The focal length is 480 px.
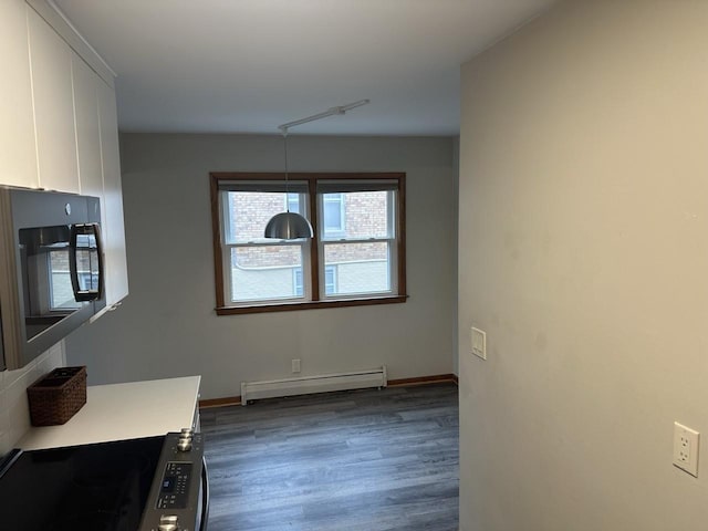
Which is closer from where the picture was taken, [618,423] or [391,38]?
[618,423]

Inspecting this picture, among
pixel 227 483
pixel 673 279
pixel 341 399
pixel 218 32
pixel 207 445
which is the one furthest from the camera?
pixel 341 399

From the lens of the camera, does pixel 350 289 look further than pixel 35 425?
Yes

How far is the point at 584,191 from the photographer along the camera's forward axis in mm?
1503

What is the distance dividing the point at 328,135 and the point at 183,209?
1.47 m

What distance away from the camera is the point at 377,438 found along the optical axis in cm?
381

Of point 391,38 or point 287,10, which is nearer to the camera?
point 287,10

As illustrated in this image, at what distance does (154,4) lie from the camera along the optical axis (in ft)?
5.00

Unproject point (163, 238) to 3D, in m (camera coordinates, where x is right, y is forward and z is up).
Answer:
(-1.68, 4.25, 0.24)

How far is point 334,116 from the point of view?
347 centimetres

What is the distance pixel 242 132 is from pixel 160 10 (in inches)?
103

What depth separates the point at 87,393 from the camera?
94.1 inches

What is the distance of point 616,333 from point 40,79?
1.82m

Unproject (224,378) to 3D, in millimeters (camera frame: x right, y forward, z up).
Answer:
(-1214, 4512, -1059)

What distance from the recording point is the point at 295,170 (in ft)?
14.7

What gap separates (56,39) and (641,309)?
6.38 ft

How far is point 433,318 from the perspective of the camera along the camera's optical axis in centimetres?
496

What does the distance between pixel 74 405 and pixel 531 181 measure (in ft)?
6.93

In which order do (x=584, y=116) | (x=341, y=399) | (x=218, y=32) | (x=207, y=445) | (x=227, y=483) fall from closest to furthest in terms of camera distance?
1. (x=584, y=116)
2. (x=218, y=32)
3. (x=227, y=483)
4. (x=207, y=445)
5. (x=341, y=399)

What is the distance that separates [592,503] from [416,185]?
11.8ft

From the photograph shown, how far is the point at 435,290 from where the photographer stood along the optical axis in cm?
493

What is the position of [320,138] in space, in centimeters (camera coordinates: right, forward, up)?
(-31, 451, 118)

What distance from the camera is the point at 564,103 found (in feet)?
5.15
